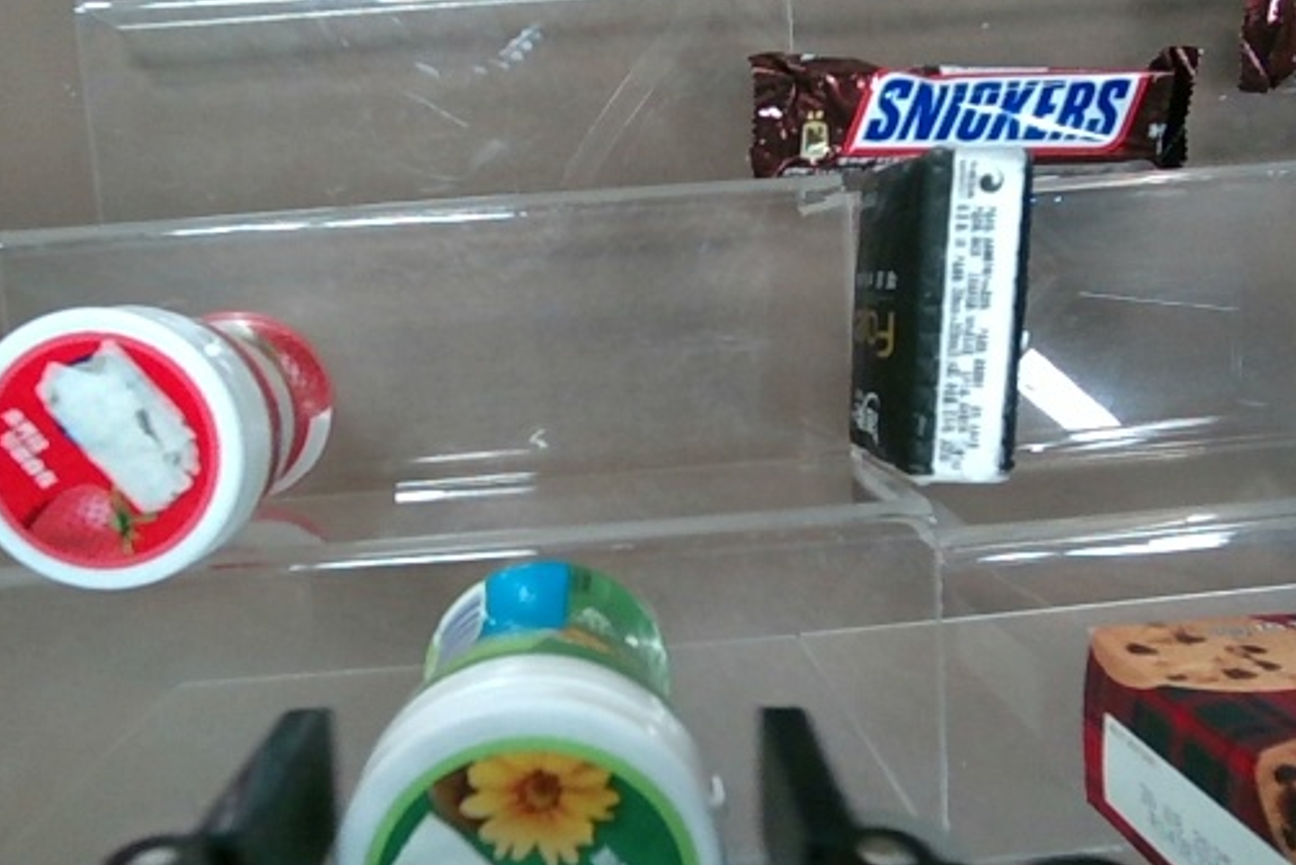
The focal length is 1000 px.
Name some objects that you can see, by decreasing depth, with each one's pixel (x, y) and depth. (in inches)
Snickers bar: [811, 114]; 12.6 in
black small box: [941, 272]; 8.6 in

